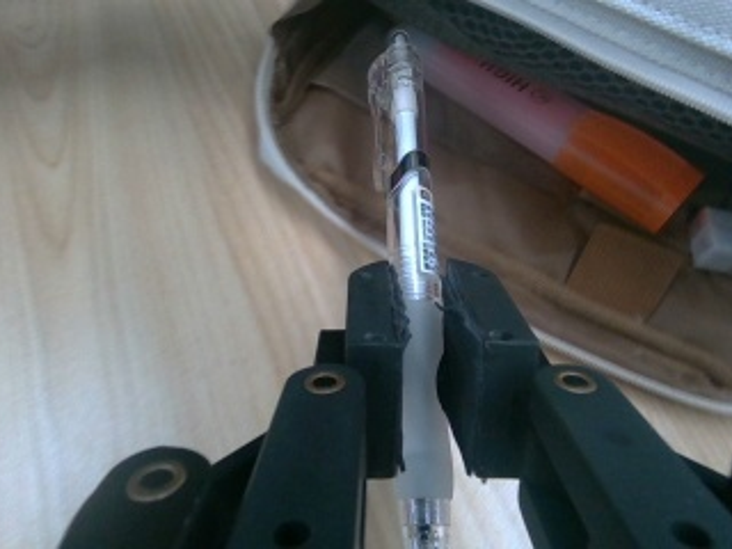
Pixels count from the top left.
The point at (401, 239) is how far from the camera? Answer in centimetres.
The depth is 9.9 centimetres.
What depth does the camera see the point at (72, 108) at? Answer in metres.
It's roughly 0.207 metres from the lens.
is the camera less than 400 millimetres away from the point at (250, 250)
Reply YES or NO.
YES
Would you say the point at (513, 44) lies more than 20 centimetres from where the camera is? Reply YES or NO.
NO
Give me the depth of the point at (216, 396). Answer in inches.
5.8 inches from the camera.
